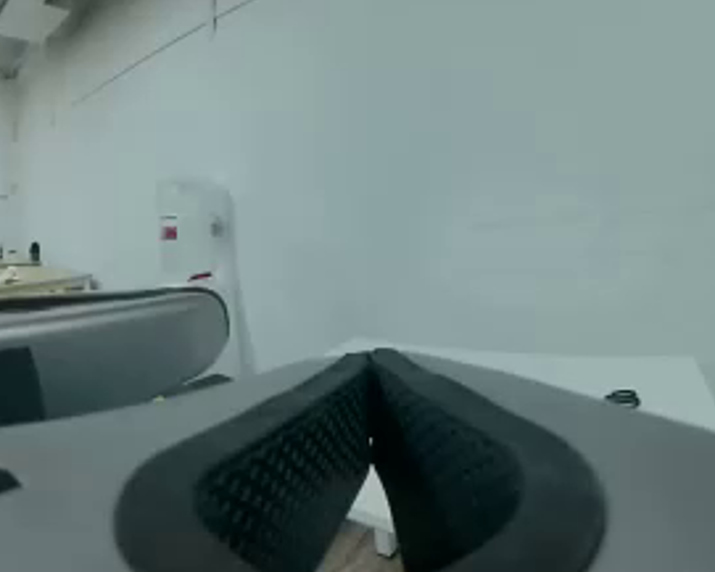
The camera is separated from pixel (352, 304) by 151.9 cm.
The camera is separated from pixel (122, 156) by 234.3 cm.
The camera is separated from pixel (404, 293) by 138.8 cm.
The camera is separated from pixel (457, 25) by 105.0 cm.
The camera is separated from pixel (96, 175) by 262.4 cm.
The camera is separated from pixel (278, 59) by 146.9 cm.
